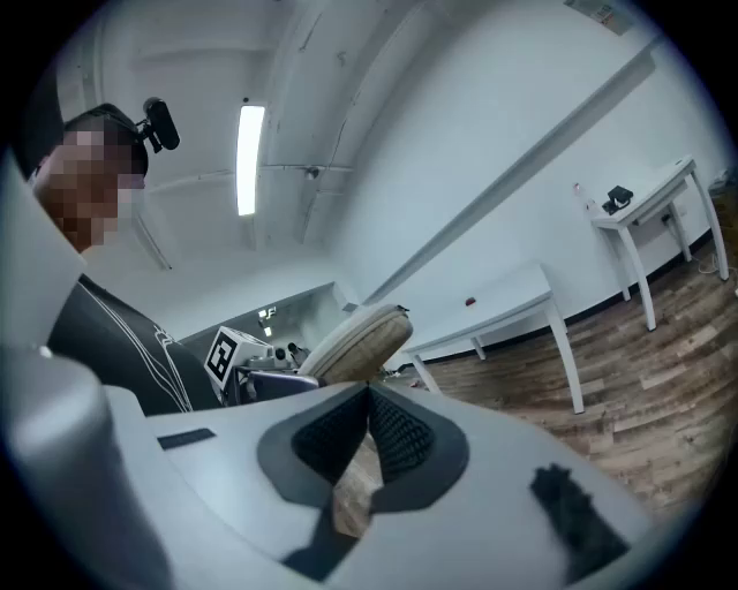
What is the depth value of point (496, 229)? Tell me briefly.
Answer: Looking through the camera, point (496, 229) is about 131 centimetres away.
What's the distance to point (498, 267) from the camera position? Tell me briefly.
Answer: Point (498, 267) has a depth from the camera of 140 centimetres.
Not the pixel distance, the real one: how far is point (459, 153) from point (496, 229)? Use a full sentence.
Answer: Point (496, 229) lies at a distance from point (459, 153) of about 74 centimetres.
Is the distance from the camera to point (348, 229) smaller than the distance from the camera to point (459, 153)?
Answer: Nope
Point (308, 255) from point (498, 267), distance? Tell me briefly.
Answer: The 3D distance between point (308, 255) and point (498, 267) comes to 273 centimetres.
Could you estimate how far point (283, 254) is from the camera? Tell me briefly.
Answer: The camera depth at point (283, 254) is 268 centimetres.
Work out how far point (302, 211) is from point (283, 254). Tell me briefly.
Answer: From point (302, 211) to point (283, 254) it is 77 centimetres.
